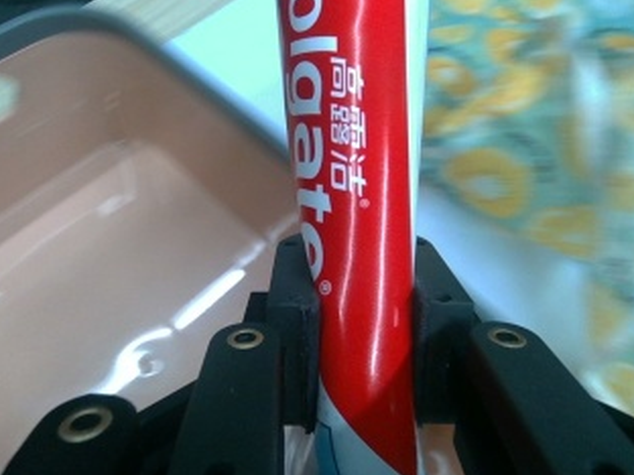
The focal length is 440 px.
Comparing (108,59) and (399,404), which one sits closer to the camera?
(399,404)

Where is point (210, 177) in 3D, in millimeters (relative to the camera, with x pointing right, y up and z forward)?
(-61, 34, 251)

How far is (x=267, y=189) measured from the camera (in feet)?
0.726

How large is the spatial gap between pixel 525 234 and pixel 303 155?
0.761ft

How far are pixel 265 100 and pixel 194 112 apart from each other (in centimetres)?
10.1

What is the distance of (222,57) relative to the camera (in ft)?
1.060

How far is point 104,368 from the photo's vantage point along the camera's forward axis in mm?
221

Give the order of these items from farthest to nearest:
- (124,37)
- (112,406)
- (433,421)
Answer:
(124,37), (433,421), (112,406)

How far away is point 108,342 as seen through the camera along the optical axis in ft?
0.744

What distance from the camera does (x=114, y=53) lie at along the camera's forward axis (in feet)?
0.725

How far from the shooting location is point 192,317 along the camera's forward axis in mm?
234

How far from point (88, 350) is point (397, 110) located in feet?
0.701

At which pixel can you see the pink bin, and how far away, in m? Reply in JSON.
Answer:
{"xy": [33, 248], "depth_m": 0.244}

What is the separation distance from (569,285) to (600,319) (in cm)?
2.4

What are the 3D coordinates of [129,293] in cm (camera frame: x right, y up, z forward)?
(-10.2, -3.0, 23.8)

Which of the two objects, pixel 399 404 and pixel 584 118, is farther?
pixel 584 118

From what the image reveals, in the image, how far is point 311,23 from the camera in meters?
0.076

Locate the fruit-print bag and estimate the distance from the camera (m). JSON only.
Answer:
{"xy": [594, 179], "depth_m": 0.294}

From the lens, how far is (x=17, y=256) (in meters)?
0.242
